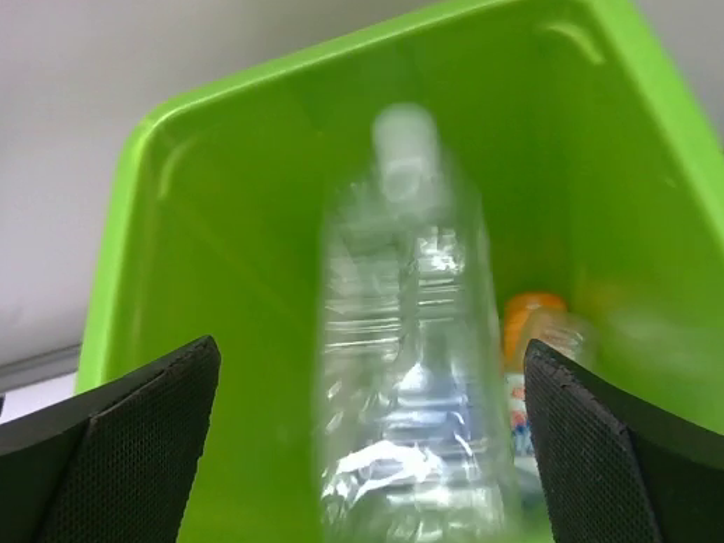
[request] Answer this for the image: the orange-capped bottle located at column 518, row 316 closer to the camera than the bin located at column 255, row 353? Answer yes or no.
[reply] no
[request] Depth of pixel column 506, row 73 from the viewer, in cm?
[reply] It's 34 centimetres away.
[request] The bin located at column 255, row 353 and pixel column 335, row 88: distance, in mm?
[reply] Somewhere around 181 millimetres.
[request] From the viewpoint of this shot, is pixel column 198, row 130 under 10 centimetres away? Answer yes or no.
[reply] no
